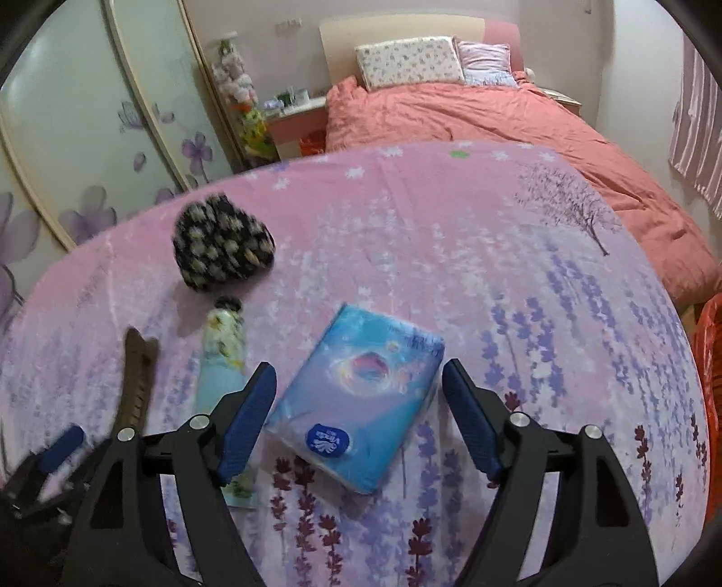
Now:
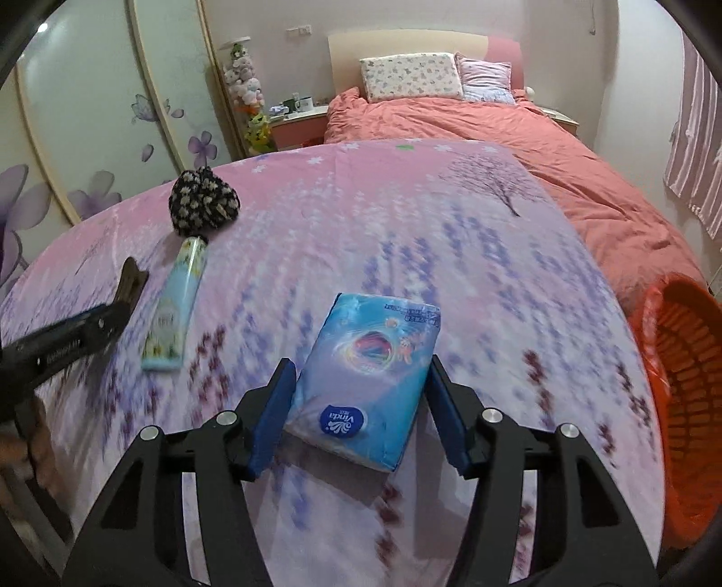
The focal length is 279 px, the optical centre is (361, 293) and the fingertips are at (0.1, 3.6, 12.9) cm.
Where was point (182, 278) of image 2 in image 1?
[222, 376]
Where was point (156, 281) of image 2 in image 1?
[176, 360]
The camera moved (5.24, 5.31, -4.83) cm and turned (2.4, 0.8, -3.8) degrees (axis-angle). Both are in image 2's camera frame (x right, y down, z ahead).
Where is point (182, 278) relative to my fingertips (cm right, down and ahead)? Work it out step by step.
In image 1: (222, 376)
Lens distortion: too large to triangulate
Estimated depth ≈ 16.7 cm
Right of the camera ≈ -12.6 cm
Down from the camera ≈ -1.1 cm
Offset = (right, down, depth) - fingertips = (-12.6, -1.1, 16.7) - (0.1, 3.6, 12.9) = (-12.7, -4.7, 3.8) cm
If I closed now, would that point be between the fingertips? no
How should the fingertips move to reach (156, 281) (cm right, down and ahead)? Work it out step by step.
In image 1: (176, 360)
Lens distortion: too large to triangulate
Estimated depth ≈ 19.8 cm
Right of the camera ≈ -18.1 cm
Down from the camera ≈ -1.1 cm
Offset = (right, down, depth) - fingertips = (-18.1, -1.1, 19.8) - (0.1, 3.6, 12.9) = (-18.2, -4.7, 6.9) cm
If I closed now, would that point be between the fingertips? no
